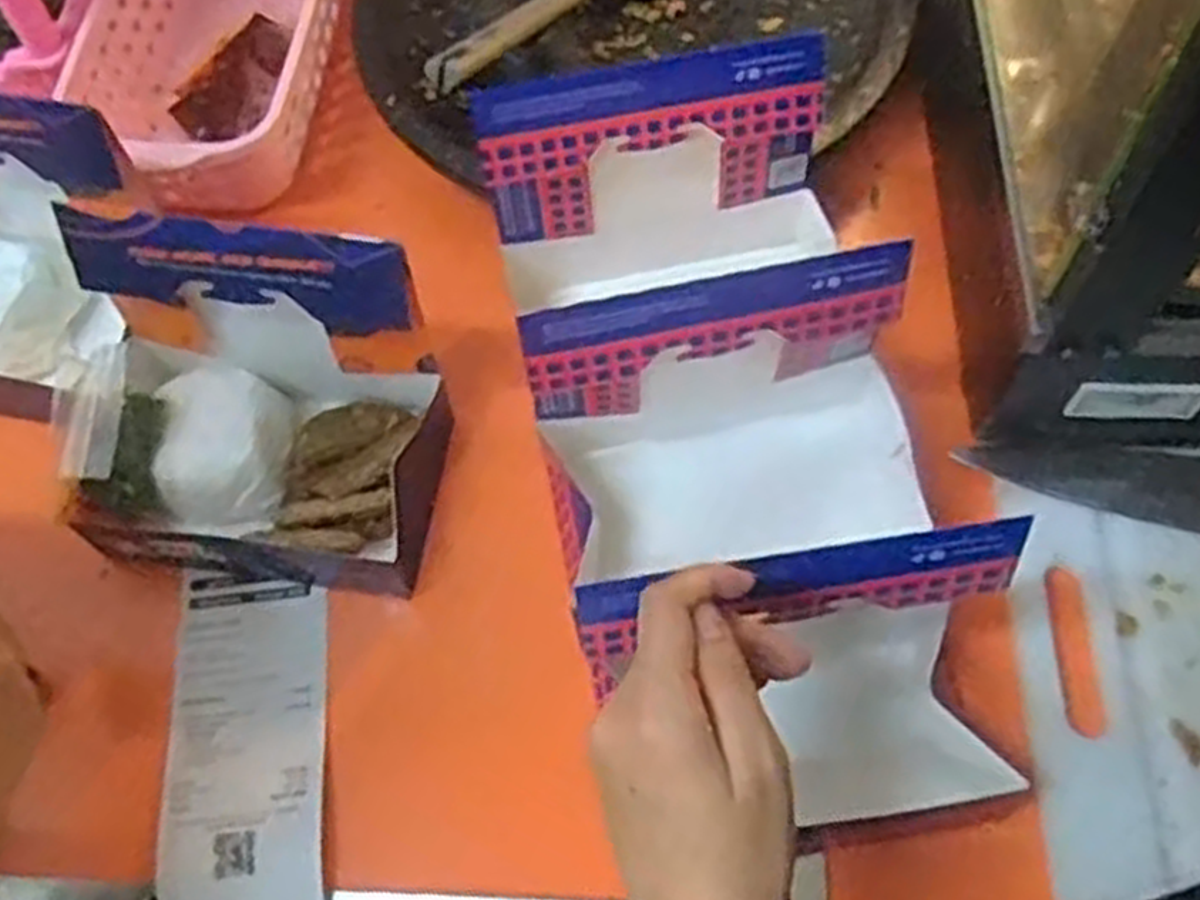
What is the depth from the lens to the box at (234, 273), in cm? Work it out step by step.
Edge pixels: (76, 484), (441, 484)
True size parallel to the image plane ≈ 18.5 cm
Size in the image = 441 - 76 = 365 px
Focal length ≈ 1140 px
Depth = focal length · true size / size in the image = 1140 · 18.5 / 365 = 57.8 cm
